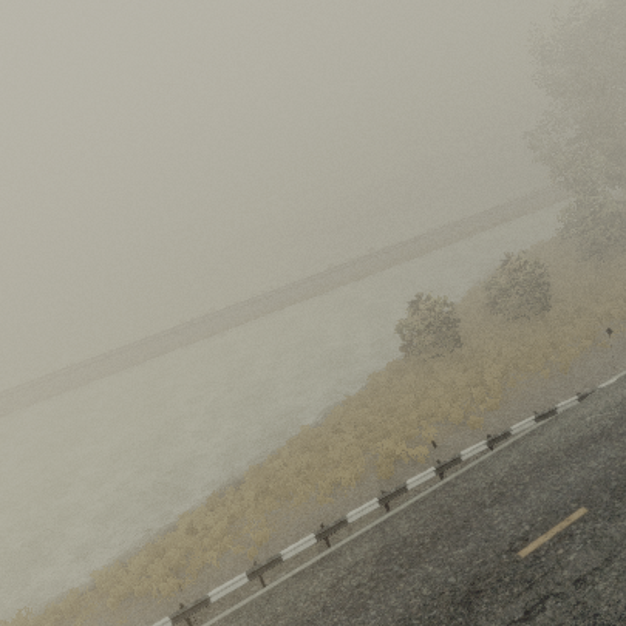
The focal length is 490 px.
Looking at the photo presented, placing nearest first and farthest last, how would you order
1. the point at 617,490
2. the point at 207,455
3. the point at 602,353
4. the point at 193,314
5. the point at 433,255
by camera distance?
the point at 617,490 < the point at 602,353 < the point at 207,455 < the point at 433,255 < the point at 193,314

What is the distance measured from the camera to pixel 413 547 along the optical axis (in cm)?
1301

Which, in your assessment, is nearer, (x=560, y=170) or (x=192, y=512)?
(x=192, y=512)

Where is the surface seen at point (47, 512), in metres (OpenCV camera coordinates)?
(-11.64, 8.79, 22.71)

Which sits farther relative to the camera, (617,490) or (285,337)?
(285,337)

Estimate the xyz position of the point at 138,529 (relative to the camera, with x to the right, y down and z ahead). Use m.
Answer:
(-6.40, 8.02, 18.90)

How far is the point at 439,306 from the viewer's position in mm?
23387

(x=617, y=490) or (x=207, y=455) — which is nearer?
(x=617, y=490)

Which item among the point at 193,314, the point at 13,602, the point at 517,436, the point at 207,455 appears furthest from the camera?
the point at 193,314

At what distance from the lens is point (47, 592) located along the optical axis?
56.2 feet

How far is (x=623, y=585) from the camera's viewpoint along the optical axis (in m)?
10.2

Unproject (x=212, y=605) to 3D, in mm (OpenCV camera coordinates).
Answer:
(-2674, 7921, 13768)

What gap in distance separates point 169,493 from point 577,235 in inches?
1171

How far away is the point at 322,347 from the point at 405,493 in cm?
1658

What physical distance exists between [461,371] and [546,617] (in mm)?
12409

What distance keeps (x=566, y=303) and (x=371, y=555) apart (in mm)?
17726

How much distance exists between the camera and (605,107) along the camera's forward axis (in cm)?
2924

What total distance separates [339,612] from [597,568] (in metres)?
5.96

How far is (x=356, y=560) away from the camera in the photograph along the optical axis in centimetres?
1330

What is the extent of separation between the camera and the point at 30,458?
29.7 m

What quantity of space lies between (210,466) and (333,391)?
6.71 meters
